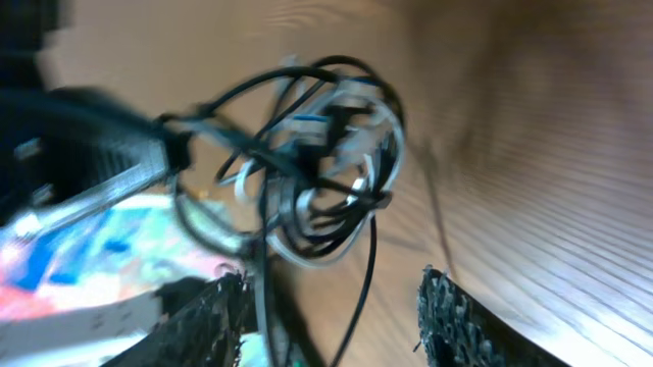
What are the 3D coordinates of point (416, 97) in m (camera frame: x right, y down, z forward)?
(0.074, -0.068, 0.264)

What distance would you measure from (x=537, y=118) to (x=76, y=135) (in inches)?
8.82

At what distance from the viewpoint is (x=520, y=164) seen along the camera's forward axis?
0.19 metres

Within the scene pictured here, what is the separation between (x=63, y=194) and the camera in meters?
0.14

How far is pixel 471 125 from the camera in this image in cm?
21.7

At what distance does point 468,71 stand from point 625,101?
0.299ft

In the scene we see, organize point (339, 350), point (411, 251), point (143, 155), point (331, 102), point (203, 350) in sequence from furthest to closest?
point (339, 350), point (411, 251), point (331, 102), point (143, 155), point (203, 350)

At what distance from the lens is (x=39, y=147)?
0.454ft

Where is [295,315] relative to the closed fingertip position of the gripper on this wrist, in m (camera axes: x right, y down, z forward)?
(-0.039, 0.151, 0.365)

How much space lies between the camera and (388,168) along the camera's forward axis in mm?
178

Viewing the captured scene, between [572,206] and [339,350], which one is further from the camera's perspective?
[339,350]

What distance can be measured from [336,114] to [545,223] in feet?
0.41

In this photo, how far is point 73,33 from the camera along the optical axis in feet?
2.42

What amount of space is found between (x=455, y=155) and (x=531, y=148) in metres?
0.05

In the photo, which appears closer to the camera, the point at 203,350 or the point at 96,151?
the point at 203,350

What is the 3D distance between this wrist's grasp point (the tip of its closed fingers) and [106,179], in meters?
0.11

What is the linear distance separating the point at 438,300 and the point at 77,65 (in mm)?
956

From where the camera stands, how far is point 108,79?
789mm

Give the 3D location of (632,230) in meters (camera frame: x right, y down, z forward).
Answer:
(0.134, 0.021, 0.142)

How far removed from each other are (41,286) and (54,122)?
40.62 inches

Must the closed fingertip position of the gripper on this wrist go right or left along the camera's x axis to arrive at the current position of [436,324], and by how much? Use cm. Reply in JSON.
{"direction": "right", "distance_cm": 2.7}

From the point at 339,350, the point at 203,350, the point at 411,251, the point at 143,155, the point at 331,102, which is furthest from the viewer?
the point at 339,350

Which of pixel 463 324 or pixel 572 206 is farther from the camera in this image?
pixel 572 206

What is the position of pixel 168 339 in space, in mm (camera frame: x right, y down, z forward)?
(-29, 29, 61)

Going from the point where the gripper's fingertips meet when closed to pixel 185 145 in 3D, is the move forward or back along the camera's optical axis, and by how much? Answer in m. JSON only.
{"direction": "forward", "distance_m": 0.052}

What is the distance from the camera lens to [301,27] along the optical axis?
47.7 cm

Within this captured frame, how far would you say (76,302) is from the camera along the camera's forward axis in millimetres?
918
